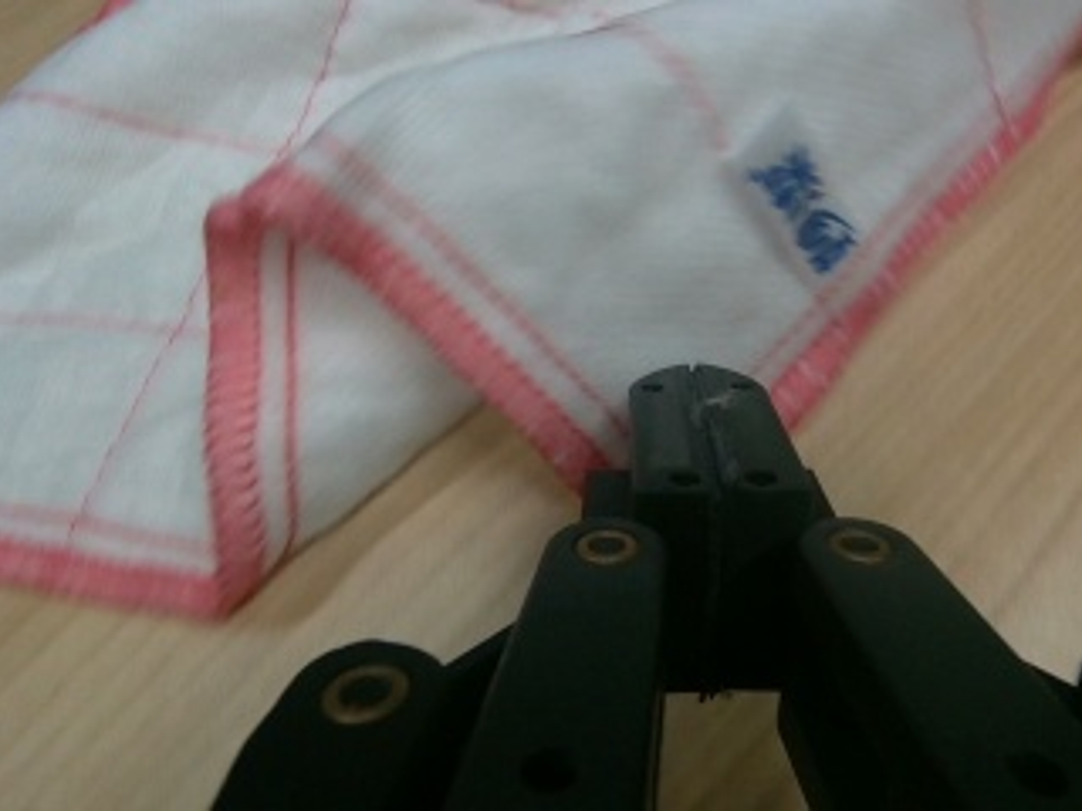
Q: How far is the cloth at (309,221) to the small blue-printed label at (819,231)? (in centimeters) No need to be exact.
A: 7cm
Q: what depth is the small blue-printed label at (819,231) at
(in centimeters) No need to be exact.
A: 11cm
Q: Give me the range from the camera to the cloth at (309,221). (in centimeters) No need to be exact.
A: 10cm
